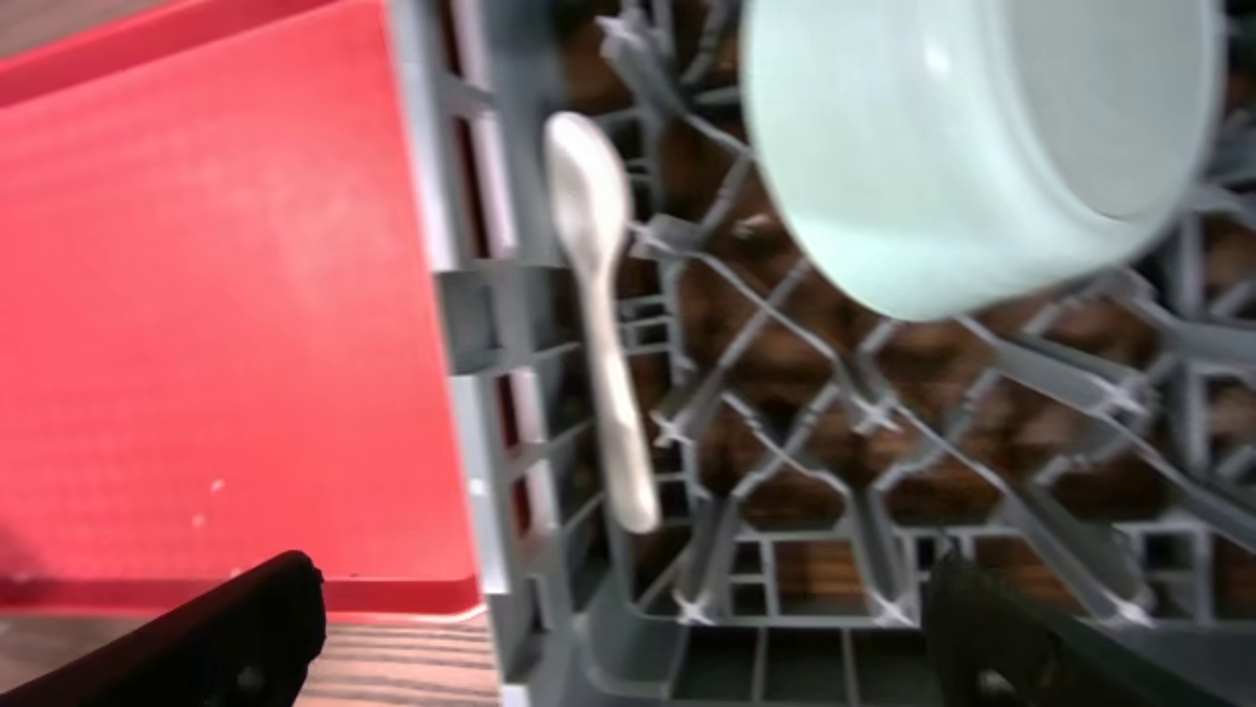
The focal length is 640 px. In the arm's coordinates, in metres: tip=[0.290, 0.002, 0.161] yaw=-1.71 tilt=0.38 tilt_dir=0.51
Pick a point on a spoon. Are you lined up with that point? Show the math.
Spoon: pixel (591, 197)
Spot straight below the gripper: (696, 440)
Error right in the image ~ -0.044 m
Error up in the image ~ 0.073 m
Image right, in the arm's axes = (cos(yaw), sin(yaw)) = (cos(-1.71), sin(-1.71)) = (-0.139, -0.990)
Image up, in the arm's axes = (-sin(yaw), cos(yaw)) = (0.990, -0.139)
Move = error right * image right + error up * image up = -0.044 * (-0.139, -0.990) + 0.073 * (0.990, -0.139) = (0.078, 0.033) m
Goal = tip + move = (0.290, 0.002) + (0.078, 0.033) = (0.368, 0.035) m
Length of the move = sqrt(0.078**2 + 0.033**2) = 0.085 m
Lined up (within 0.02 m)? 0.085 >= 0.02, so no
